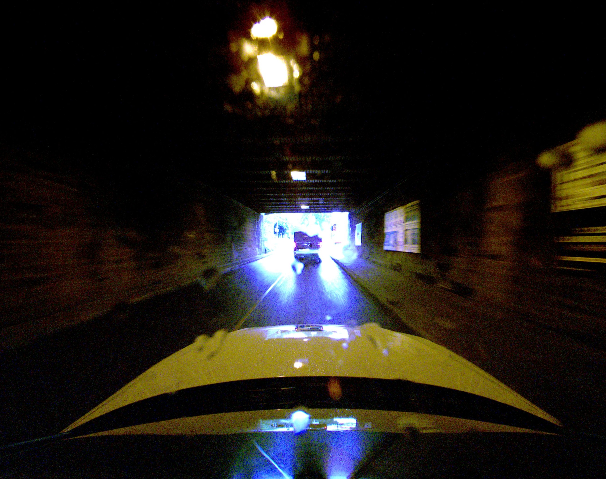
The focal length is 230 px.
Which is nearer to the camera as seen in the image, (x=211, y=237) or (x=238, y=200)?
(x=211, y=237)

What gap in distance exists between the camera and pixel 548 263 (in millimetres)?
3435

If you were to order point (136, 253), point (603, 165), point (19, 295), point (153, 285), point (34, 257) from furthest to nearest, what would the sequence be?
point (153, 285)
point (136, 253)
point (34, 257)
point (19, 295)
point (603, 165)

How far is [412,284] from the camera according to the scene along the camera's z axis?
6.81m

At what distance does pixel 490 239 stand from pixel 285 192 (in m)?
11.2

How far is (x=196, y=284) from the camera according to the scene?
832 cm

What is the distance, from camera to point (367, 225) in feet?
49.3

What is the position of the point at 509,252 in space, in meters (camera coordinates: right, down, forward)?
(3.68, 0.25, 4.14)

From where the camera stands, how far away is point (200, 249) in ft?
33.9

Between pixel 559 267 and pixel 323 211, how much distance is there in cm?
2013

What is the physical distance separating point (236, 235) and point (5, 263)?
1132 centimetres

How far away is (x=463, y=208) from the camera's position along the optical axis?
17.7ft

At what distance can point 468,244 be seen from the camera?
5219mm

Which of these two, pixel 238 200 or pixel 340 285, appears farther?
pixel 238 200

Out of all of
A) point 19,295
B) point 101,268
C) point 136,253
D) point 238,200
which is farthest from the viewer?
point 238,200

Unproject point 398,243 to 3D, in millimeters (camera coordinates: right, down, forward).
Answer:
(3787, 237, 9441)

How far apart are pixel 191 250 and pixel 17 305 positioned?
5.68m

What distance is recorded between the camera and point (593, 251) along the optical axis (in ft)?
9.37

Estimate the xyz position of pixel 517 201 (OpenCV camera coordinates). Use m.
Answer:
(3.70, -0.63, 3.99)

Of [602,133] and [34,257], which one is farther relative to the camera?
[34,257]

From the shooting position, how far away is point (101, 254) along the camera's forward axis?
540 centimetres

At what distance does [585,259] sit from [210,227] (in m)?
12.0

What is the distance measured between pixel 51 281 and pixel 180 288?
3.34 m
